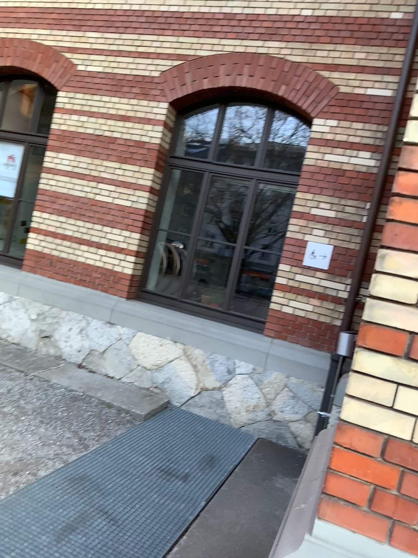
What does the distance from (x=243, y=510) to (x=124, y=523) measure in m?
0.84

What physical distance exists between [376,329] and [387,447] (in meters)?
0.31

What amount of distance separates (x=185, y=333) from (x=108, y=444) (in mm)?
1527

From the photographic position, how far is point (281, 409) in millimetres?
4742

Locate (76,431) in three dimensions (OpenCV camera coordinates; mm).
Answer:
(-1098, 1318, 3846)

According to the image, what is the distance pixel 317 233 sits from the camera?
15.6 feet

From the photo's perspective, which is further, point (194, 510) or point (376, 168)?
point (376, 168)

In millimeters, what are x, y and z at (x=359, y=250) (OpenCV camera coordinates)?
(1499, -221, 4594)

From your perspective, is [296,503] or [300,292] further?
[300,292]

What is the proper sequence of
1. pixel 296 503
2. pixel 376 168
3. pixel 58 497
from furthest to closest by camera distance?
pixel 376 168 → pixel 58 497 → pixel 296 503

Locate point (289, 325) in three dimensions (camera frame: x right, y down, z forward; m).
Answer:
(0.85, 0.54, 4.81)

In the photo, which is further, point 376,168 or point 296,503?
point 376,168

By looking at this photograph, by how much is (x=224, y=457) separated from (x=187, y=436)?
457 millimetres

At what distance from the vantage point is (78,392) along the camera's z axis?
4617 millimetres

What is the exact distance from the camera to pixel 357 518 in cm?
125

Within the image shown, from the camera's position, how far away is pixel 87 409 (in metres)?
4.30

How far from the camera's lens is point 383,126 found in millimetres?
4590

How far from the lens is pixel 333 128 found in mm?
4754

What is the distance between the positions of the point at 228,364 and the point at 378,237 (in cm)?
198

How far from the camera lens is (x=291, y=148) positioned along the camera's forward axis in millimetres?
4906

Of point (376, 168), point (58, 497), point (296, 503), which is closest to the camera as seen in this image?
point (296, 503)

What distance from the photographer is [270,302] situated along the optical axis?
489 centimetres

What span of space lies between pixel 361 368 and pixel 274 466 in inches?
119
